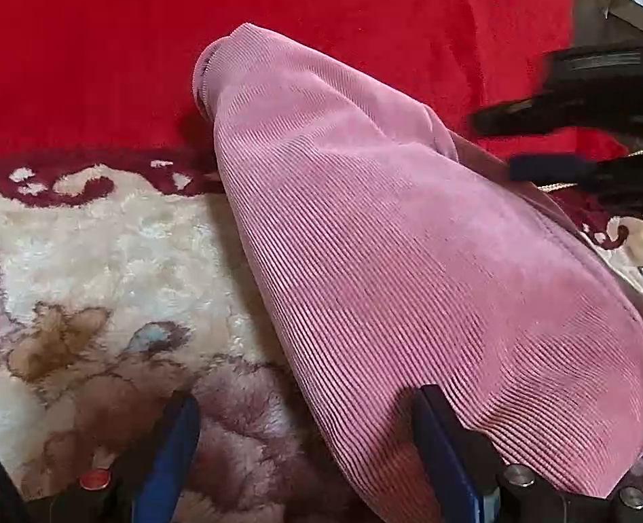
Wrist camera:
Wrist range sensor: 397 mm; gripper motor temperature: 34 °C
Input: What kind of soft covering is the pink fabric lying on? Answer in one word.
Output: Blanket
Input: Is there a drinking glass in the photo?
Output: No, there isn't one.
Input: How much further away from here is the point at (328, 49) than the point at (238, 348) in cm?
Output: About 17.4 cm
Input: Tell me if the pink garment at (425, 284) is beyond 6.5 cm from the camera.
Output: Yes
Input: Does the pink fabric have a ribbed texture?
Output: Yes, the pink fabric has fine ribs running along it.
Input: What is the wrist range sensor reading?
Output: The wrist range sensor reads 397 mm.
Input: Give me the direct distance from the point at (99, 150) to the pink garment at (425, 284). Use cm.
Output: About 25.4 cm
Input: Which has the larger depth value, the point at (540, 278) or the point at (119, 182)?
Output: The point at (119, 182)
